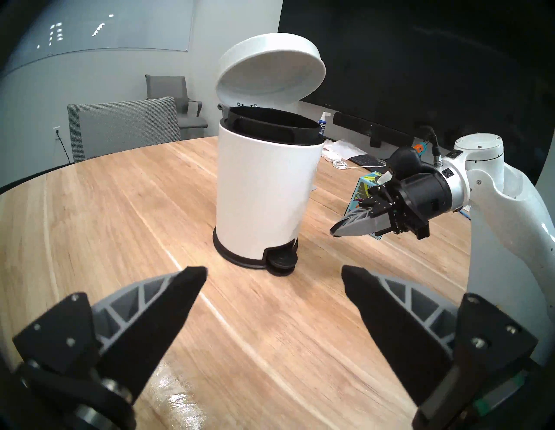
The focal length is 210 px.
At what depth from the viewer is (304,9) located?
1.076 m

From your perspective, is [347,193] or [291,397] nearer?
[291,397]

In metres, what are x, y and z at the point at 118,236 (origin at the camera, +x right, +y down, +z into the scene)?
(-0.313, 0.047, 0.386)

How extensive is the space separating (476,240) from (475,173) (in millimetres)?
1131

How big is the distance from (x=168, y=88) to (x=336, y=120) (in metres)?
1.917

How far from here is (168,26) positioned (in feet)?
5.886

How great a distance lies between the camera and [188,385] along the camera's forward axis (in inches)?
8.60

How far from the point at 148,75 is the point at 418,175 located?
2594 millimetres

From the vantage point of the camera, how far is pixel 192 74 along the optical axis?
2180 mm

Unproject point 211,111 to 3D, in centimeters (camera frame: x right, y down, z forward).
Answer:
(-69.6, -109.9, 216.9)

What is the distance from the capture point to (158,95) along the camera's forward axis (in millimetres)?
2013

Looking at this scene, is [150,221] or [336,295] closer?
[336,295]

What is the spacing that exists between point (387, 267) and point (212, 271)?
373 millimetres

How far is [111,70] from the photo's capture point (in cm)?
165.0

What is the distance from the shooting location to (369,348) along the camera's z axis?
0.294 m

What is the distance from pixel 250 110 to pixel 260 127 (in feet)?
0.384

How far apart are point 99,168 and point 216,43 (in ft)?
6.273

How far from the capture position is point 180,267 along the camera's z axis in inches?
14.19

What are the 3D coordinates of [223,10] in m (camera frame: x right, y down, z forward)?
(-0.488, -1.870, 1.612)

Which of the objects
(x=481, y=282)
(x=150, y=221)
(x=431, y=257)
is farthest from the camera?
(x=481, y=282)

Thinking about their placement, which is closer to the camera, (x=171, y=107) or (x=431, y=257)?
(x=431, y=257)

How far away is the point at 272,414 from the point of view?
0.209m

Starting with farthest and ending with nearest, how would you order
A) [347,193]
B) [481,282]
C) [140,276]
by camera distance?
[481,282] > [347,193] > [140,276]
